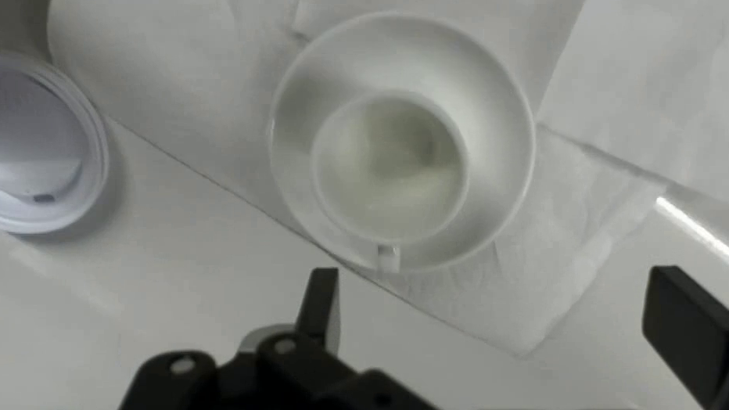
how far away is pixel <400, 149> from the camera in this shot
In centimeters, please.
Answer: 27.0
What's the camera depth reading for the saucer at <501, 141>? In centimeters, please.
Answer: 25.5
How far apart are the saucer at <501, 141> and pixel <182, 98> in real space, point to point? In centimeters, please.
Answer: 15.4
